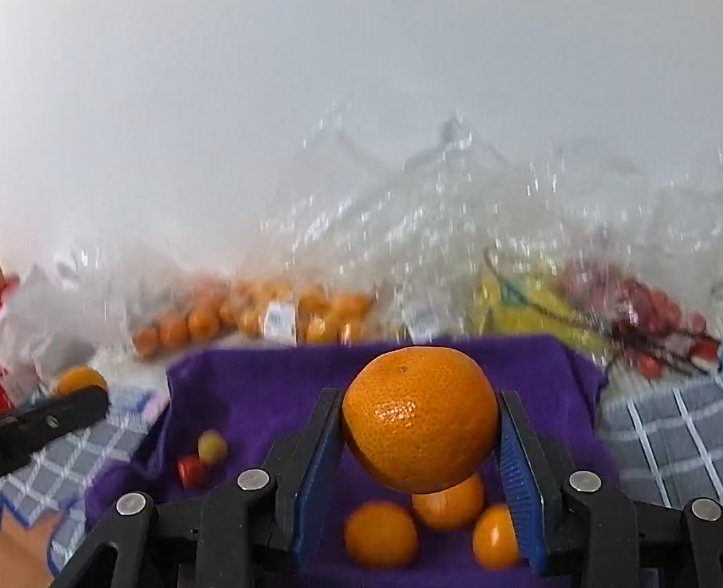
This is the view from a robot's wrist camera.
Is there a purple towel in this image? (yes/no) yes
I want the one farther from the camera, the spot at 672,439 or the spot at 617,75. the spot at 617,75
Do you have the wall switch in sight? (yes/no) no
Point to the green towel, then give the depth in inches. not found
